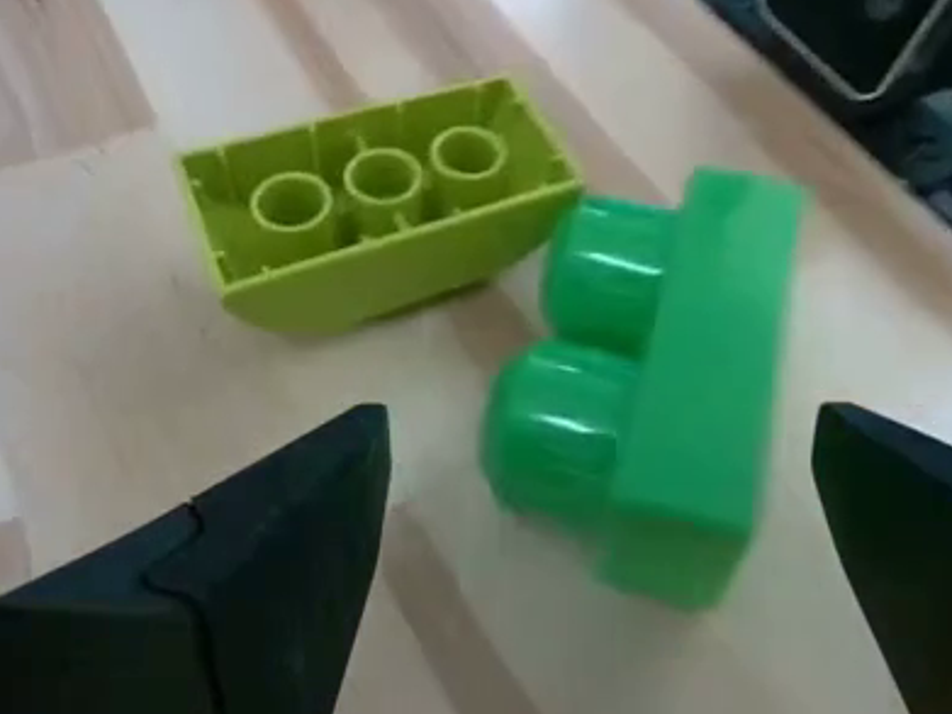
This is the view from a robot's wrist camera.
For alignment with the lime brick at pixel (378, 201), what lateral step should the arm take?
3.7 centimeters left
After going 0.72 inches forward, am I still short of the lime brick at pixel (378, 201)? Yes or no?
Yes
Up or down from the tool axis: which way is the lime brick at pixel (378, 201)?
Up
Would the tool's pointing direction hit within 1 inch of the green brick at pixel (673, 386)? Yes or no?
Yes
